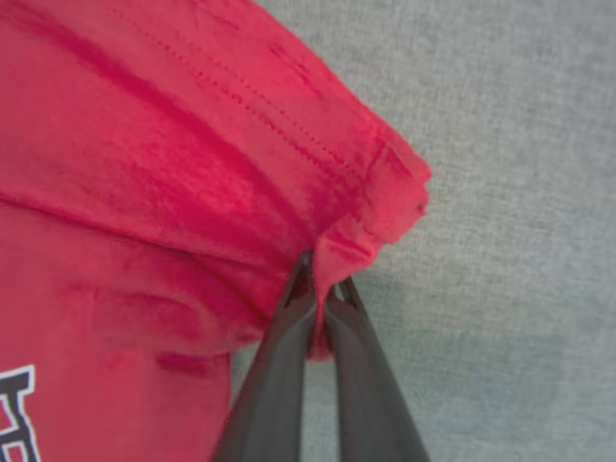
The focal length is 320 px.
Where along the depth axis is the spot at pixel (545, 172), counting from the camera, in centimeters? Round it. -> Roughly 9 cm.
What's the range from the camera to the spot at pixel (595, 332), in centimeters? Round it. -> About 10 cm.
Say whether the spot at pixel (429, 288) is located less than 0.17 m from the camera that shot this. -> Yes
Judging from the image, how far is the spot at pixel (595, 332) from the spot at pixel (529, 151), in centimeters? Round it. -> I'd say 7 cm.
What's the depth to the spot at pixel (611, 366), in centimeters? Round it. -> 11 cm, roughly.
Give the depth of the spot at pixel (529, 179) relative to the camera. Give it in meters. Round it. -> The depth is 0.09 m.
